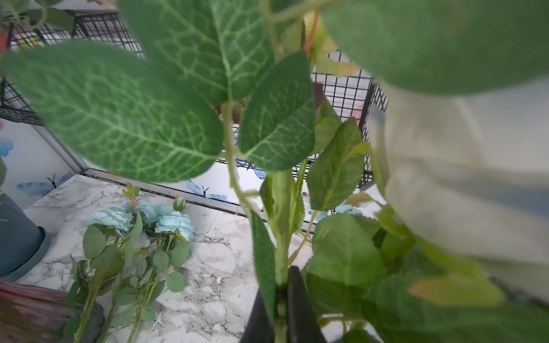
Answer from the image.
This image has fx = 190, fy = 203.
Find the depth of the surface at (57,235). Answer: 459 millimeters
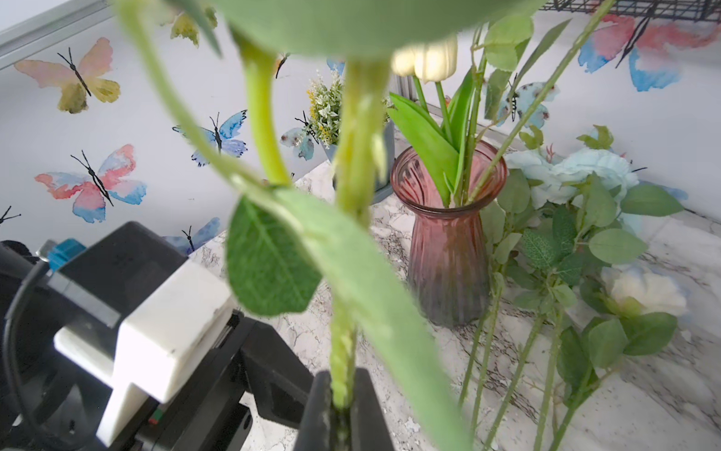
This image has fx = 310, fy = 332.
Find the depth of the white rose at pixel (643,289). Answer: 353 millimeters
